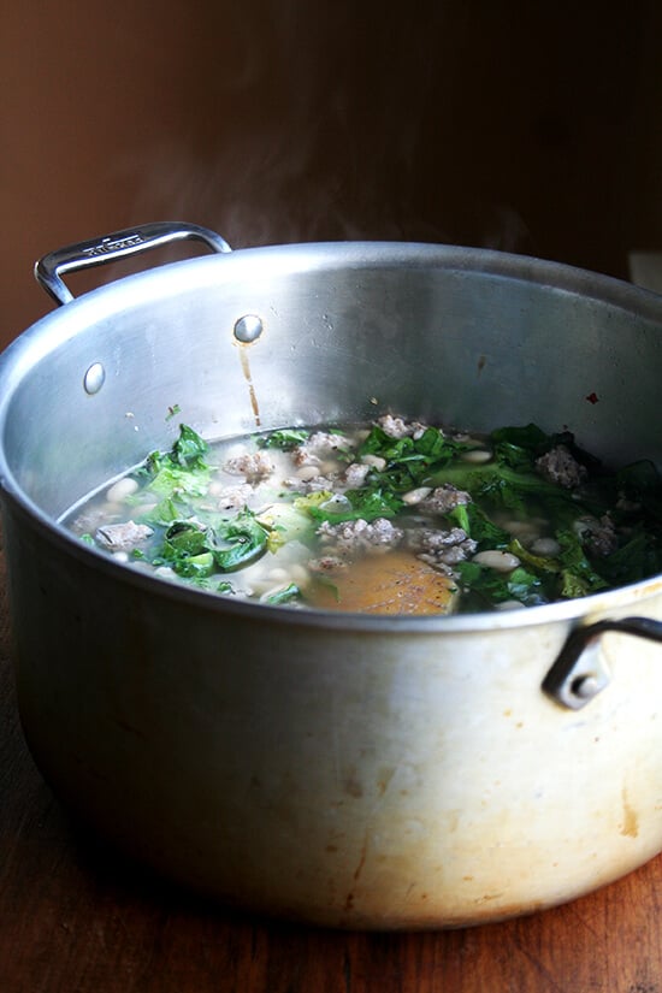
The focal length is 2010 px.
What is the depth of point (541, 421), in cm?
100.2
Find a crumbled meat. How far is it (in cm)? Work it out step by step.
Pixel: (360, 536)
Endpoints: (319, 536), (403, 535)
Apparent size = sqrt((403 - 319)^2 + (536 - 535)^2) = 84 px
True size: about 3.8 cm
Distance from the camera = focal length * true size / apparent size = 2010 * 3.8 / 84 = 90.9 cm
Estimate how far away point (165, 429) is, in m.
0.983
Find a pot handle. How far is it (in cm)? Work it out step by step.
Pixel: (117, 252)
Endpoints: (35, 273), (206, 228)
Apparent size = sqrt((206 - 35)^2 + (273 - 228)^2) = 177 px
True size: about 8.0 cm
Distance from the camera = focal length * true size / apparent size = 2010 * 8.0 / 177 = 90.8 cm
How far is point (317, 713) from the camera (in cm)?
66.8
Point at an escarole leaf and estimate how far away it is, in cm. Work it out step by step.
Pixel: (212, 545)
Endpoints: (157, 555), (267, 536)
Apparent size = sqrt((267 - 157)^2 + (555 - 536)^2) = 112 px
True size: about 5.0 cm
Distance from the camera = focal length * true size / apparent size = 2010 * 5.0 / 112 = 89.7 cm
